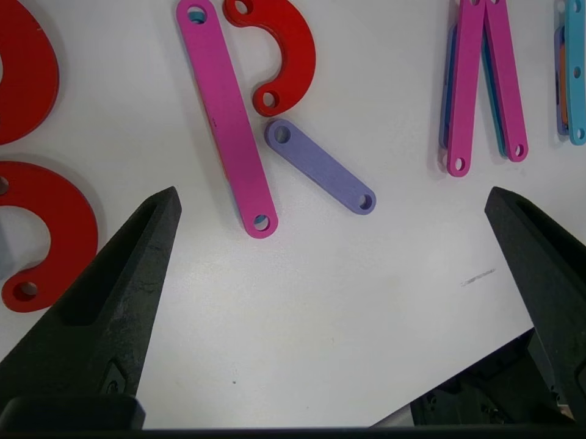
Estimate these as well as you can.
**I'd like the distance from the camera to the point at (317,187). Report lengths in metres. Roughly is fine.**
Close to 0.25 m.

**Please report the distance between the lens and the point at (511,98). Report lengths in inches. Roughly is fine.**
11 in from the camera.

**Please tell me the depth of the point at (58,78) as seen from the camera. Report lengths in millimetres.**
The camera is 184 mm from the point at (58,78).

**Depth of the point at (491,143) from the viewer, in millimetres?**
Depth: 301 mm.

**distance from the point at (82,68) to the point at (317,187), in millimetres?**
Straight line: 141 mm.

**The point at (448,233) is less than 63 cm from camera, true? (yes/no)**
Yes

